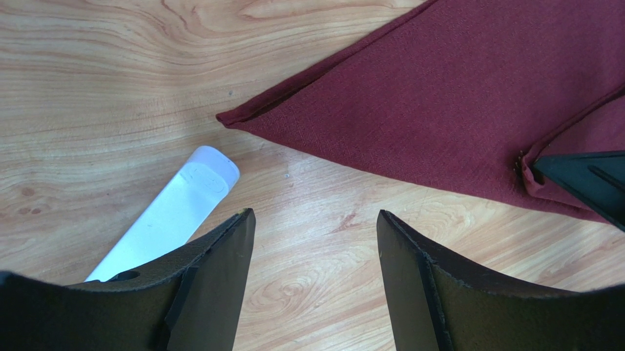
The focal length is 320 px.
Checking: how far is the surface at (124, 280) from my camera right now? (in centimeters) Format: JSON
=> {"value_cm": 7.1}
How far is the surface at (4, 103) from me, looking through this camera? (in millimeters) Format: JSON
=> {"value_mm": 163}
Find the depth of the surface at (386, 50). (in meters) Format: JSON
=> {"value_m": 0.229}
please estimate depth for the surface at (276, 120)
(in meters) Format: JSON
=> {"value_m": 0.209}
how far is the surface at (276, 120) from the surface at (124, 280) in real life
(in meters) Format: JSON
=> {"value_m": 0.152}
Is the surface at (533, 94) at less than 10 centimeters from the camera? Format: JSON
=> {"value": false}
